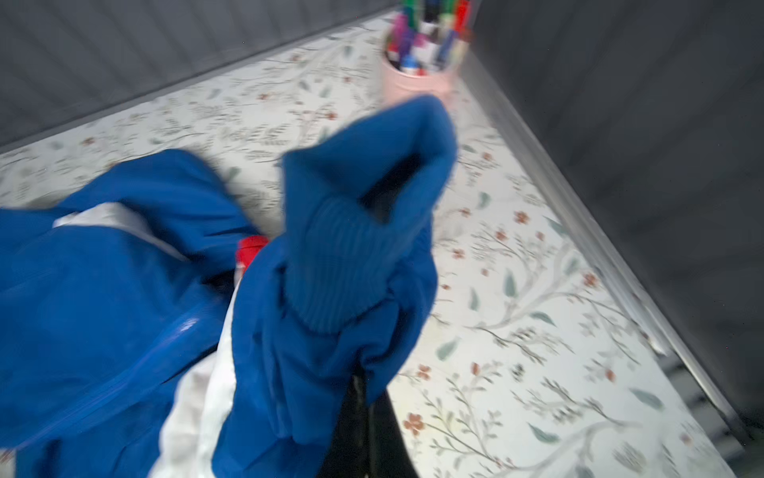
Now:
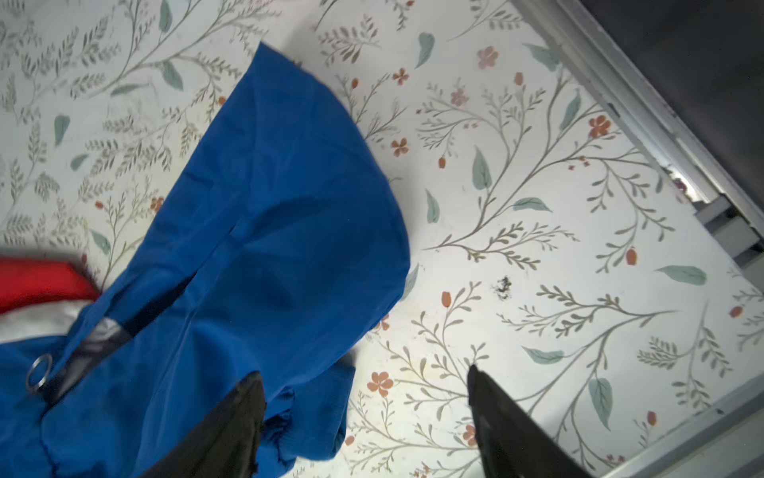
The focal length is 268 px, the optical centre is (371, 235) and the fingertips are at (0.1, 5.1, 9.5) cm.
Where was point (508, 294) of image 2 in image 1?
[520, 378]
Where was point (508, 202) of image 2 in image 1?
[526, 311]
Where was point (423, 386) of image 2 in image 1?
[447, 436]
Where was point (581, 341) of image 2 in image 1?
[572, 431]
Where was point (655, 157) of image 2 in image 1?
[627, 311]
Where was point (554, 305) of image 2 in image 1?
[553, 395]
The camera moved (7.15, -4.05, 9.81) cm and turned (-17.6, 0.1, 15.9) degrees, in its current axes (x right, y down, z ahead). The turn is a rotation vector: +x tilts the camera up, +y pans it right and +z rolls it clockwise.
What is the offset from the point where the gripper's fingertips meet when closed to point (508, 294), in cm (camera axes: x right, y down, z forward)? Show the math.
Same point in image 1: (520, 378)
Lens distortion: small, but non-square pixels can throw off triangulation
Depth: about 20.6 cm
Right of the camera: about 10.6 cm
Down from the camera: about 4.3 cm
Offset = (right, down, depth) - fingertips = (10.6, 4.3, 20.6) - (0.1, 5.1, 9.5) = (10.5, -0.8, 11.1) cm
Between the fingers? no
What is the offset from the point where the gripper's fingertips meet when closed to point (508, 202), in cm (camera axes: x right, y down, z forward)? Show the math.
Same point in image 1: (526, 311)
Lens distortion: small
Without the rotation = (526, 311) rotated by (17.6, -0.1, -15.9) degrees = (527, 184)
Parallax in x = 527 - 508 = 19 px
Pixels from centre = 527 - 371 = 156 px
Depth = (focal length * move right - pixels from centre * move ahead) / parallax = (268 * 7.15 - 156 * 9.81) / 19 = (1916.2 - 1530.36) / 19 = 385.84 / 19 = 20.3 cm
Right of the camera: about 10.4 cm
Down from the camera: about -2.3 cm
Offset = (right, down, depth) - fingertips = (10.4, -2.3, 20.3) - (0.1, 5.1, 9.5) = (10.3, -7.4, 10.8) cm
Between the fingers? no
